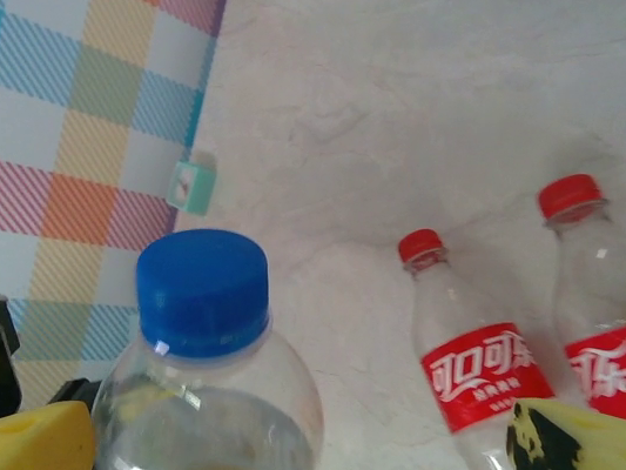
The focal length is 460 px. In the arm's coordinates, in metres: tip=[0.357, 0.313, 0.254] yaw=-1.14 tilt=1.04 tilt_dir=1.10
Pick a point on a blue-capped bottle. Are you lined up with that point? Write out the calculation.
Blue-capped bottle: pixel (209, 416)
Where the gripper would land if lowered straight down: (585, 400)
Error right in the picture: about -0.024 m
Error up in the picture: about 0.000 m
Picture right, in the arm's axes = (cos(yaw), sin(yaw)) = (cos(-1.14), sin(-1.14)) = (0.418, -0.909)
Picture up, in the arm's axes = (-sin(yaw), cos(yaw)) = (0.909, 0.418)
Move = error right * picture right + error up * picture up = -0.024 * (0.418, -0.909) + 0.000 * (0.909, 0.418) = (-0.010, 0.022) m
Goal = tip + move = (0.357, 0.313) + (-0.010, 0.022) = (0.347, 0.335) m
Length of the move = sqrt((-0.010)^2 + 0.022^2) = 0.024 m
Lined up (within 0.02 m)? 0.024 >= 0.02, so no
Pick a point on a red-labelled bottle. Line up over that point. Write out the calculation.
Red-labelled bottle: pixel (478, 366)
Where the gripper would land if lowered straight down: (585, 400)
Error right in the picture: about -0.047 m
Error up in the picture: about 0.017 m
Picture right, in the arm's axes = (cos(yaw), sin(yaw)) = (cos(-1.14), sin(-1.14)) = (0.418, -0.909)
Picture up, in the arm's axes = (-sin(yaw), cos(yaw)) = (0.909, 0.418)
Move = error right * picture right + error up * picture up = -0.047 * (0.418, -0.909) + 0.017 * (0.909, 0.418) = (-0.004, 0.050) m
Goal = tip + move = (0.357, 0.313) + (-0.004, 0.050) = (0.353, 0.363) m
Length of the move = sqrt((-0.004)^2 + 0.050^2) = 0.050 m
Already lined up (within 0.02 m)? 0.050 >= 0.02, so no
